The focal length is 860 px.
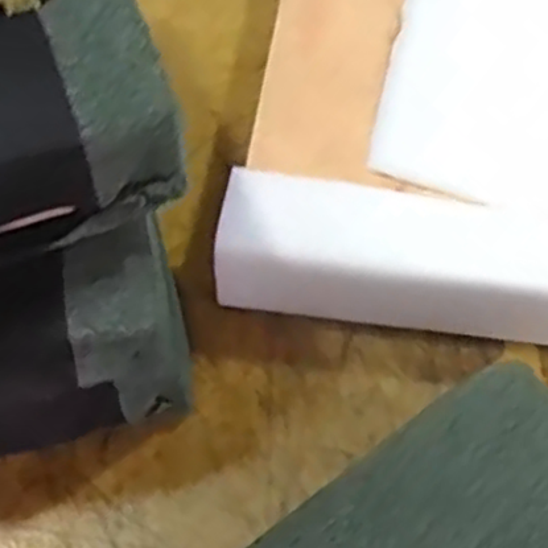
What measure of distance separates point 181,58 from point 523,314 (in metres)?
0.471

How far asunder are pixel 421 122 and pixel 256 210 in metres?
0.187

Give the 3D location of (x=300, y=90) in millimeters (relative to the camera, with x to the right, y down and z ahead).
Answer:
(25, -169, 795)

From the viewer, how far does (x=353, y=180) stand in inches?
29.12

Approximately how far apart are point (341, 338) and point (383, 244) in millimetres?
105

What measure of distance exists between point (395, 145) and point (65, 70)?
1.146ft

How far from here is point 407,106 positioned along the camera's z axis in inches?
31.30

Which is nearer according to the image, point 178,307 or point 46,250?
point 46,250

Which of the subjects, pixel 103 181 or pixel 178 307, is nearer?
pixel 103 181

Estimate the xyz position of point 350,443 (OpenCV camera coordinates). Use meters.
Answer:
(0.064, 0.142, 0.714)

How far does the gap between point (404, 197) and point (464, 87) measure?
15.3 cm

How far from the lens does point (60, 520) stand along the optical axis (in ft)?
2.255

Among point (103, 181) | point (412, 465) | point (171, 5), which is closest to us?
point (103, 181)

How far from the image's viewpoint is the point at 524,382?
0.628 metres

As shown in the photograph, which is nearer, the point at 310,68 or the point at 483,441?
the point at 483,441

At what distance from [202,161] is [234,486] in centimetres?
33.2

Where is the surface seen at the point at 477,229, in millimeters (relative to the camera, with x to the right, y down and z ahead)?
(171, -38, 713)

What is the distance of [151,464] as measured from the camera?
705 mm

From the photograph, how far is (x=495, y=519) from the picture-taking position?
0.562 m

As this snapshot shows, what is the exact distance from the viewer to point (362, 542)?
0.545m

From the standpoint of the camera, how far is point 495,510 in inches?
22.28

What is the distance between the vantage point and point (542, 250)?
70.5 cm

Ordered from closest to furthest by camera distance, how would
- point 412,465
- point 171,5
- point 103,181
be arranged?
point 103,181 → point 412,465 → point 171,5
